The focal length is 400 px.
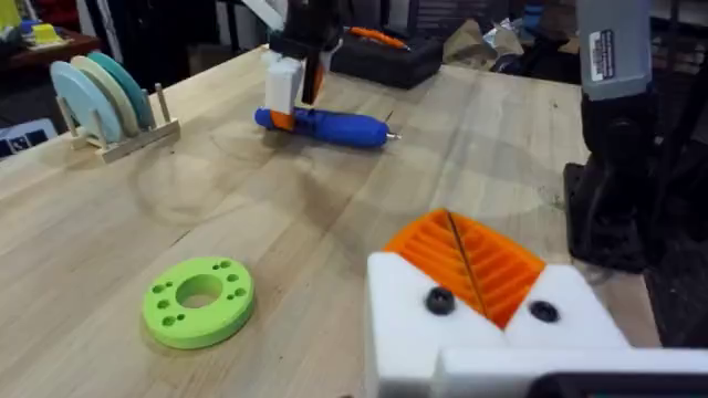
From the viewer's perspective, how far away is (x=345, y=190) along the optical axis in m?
0.504

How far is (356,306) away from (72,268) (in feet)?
0.895

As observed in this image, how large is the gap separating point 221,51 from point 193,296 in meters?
2.320

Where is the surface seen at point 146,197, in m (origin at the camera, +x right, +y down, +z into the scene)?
(-0.243, -0.007, 0.479)

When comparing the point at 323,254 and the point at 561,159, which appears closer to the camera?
the point at 323,254

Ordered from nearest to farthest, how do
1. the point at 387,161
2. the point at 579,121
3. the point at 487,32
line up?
the point at 387,161
the point at 579,121
the point at 487,32

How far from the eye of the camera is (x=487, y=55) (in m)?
1.588

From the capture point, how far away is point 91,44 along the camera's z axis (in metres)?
1.415

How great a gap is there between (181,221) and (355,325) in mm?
233

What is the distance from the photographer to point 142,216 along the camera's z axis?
450 mm

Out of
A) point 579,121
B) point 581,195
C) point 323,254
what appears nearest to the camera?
point 323,254

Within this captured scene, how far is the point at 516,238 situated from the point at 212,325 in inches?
12.56

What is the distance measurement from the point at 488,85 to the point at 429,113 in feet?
0.712

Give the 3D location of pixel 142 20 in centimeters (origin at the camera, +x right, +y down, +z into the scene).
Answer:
(-110.0, -96.2, 212.2)

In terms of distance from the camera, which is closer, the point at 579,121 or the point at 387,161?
the point at 387,161

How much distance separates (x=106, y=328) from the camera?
0.330 metres

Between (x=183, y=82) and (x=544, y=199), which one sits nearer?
(x=544, y=199)

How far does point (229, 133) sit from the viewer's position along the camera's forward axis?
0.622 m

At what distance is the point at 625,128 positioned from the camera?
37.9cm

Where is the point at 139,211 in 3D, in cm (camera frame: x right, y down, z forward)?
(-24.0, 1.0, 45.7)

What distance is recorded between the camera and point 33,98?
1394 millimetres

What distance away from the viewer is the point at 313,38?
0.501m

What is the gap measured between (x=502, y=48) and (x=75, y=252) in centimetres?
163.6
